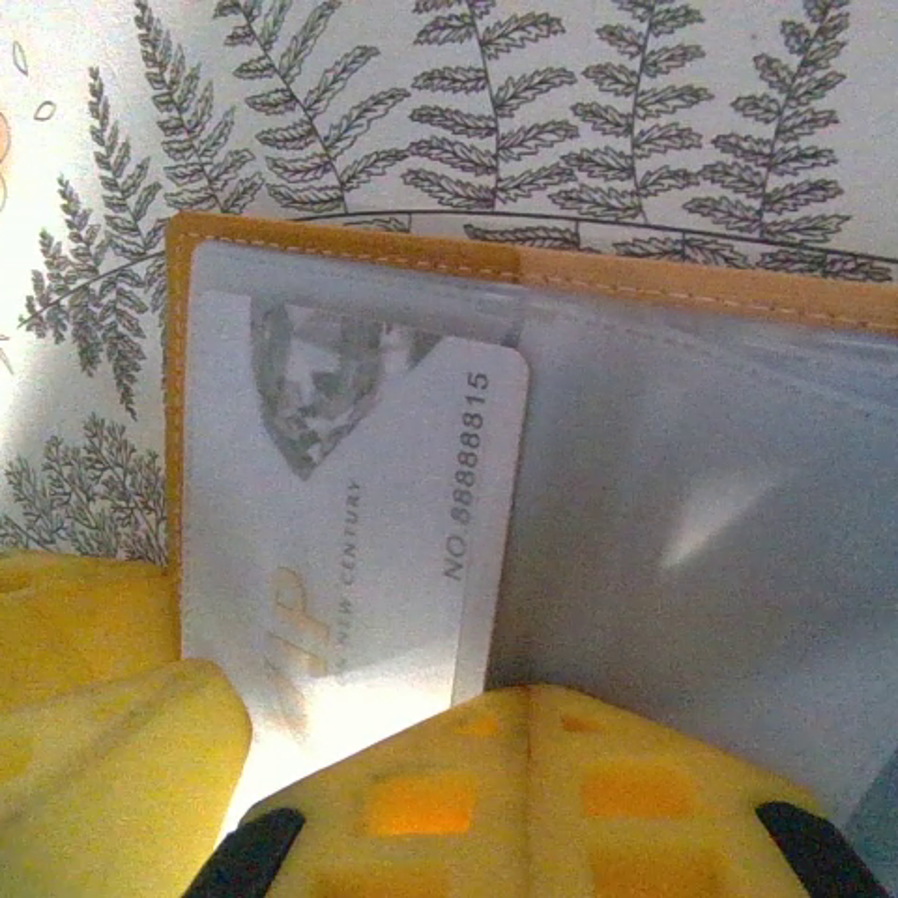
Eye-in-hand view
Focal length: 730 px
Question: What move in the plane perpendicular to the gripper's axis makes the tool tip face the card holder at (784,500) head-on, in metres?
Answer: right 0.027, up 0.034

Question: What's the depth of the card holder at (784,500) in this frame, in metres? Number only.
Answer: 0.077

